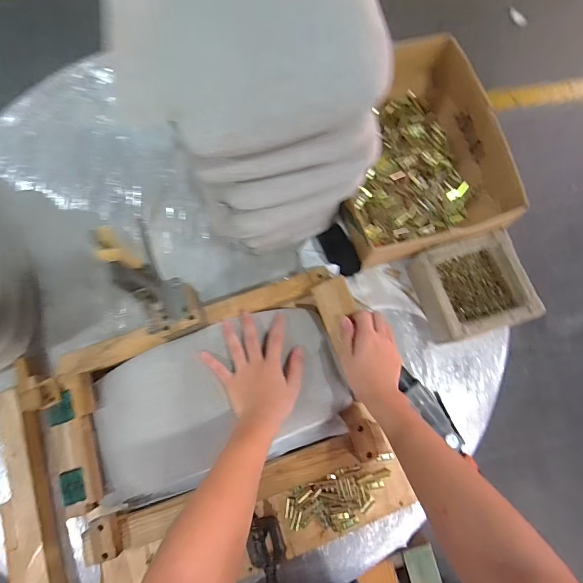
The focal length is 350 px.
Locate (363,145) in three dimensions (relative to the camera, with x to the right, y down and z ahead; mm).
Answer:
(76, -154, 373)

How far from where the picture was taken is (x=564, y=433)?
1.411 m

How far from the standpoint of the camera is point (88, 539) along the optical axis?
1.696 ft

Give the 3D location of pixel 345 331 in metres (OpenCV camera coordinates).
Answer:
(0.084, 0.063, 0.551)

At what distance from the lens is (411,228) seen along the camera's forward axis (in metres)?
0.708

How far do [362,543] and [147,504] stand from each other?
350 mm

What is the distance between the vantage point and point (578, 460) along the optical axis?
53.97 inches

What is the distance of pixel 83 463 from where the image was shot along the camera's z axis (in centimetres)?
54.7

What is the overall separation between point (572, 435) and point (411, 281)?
128.3 cm

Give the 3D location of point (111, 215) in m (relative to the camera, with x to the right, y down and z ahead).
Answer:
(-0.363, -0.154, 0.716)

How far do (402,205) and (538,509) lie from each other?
4.859 feet

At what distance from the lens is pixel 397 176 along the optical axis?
2.427 feet

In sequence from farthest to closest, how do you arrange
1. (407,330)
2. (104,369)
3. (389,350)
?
(407,330) → (104,369) → (389,350)

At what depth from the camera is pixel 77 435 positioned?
1.822ft

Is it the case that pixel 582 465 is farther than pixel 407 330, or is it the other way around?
pixel 582 465

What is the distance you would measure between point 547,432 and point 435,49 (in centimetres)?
147.5

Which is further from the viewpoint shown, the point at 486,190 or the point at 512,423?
the point at 512,423

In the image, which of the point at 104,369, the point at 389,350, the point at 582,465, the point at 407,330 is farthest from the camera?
the point at 582,465

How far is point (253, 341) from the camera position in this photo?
22.47 inches

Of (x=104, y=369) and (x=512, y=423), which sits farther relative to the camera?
(x=512, y=423)

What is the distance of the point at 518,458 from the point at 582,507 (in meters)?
0.253

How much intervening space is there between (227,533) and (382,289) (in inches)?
18.31

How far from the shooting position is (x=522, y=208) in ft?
1.951
